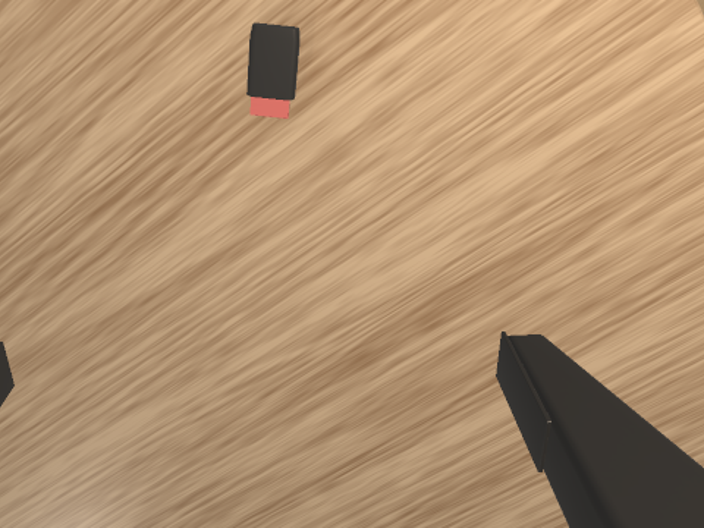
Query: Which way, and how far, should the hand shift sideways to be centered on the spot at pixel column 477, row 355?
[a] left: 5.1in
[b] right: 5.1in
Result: [b]
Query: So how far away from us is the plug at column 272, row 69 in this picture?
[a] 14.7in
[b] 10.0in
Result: [a]
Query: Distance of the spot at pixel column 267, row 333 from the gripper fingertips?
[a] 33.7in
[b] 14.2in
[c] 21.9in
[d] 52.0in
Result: [b]
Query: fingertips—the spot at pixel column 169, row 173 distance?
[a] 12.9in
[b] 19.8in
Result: [a]
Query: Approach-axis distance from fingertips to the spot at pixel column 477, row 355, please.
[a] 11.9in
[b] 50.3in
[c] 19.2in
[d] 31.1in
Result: [a]
